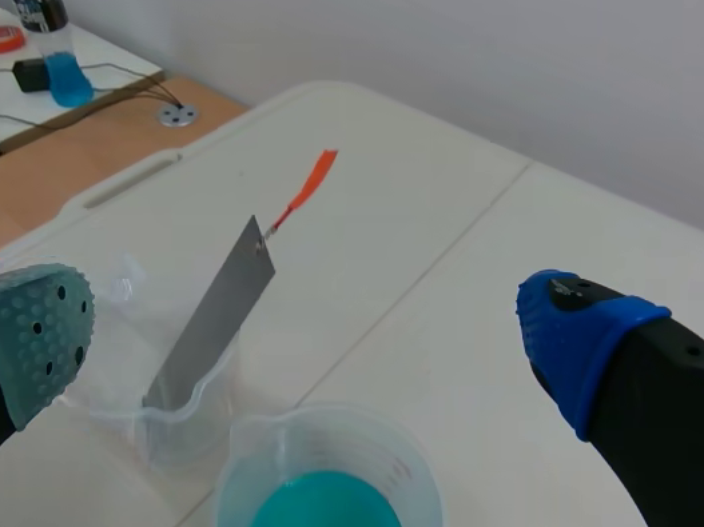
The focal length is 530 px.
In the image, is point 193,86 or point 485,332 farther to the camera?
point 193,86

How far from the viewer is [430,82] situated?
0.710 m

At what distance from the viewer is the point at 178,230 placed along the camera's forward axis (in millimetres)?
435

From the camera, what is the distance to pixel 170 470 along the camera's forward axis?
0.301 m

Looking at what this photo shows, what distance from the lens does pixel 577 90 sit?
59.7 cm

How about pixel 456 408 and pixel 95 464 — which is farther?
pixel 456 408

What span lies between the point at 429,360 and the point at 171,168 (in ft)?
0.974

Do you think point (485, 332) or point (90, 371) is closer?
point (90, 371)

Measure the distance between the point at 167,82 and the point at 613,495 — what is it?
39.67 inches

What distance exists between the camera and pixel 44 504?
0.285m

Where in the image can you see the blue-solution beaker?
(325, 472)

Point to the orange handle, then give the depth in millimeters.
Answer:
(309, 187), 482 millimeters

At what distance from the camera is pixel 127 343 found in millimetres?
359

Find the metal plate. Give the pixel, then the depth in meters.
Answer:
(206, 332), 0.265 meters

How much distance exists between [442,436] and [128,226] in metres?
0.300

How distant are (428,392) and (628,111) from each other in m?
0.427

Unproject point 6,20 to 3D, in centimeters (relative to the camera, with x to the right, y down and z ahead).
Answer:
(-76.5, -53.8, 115.6)

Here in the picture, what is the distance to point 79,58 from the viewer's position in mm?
1042

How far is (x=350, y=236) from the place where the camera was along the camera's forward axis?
17.40 inches

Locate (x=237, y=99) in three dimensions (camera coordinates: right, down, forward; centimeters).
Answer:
(-21.4, -30.7, 98.2)
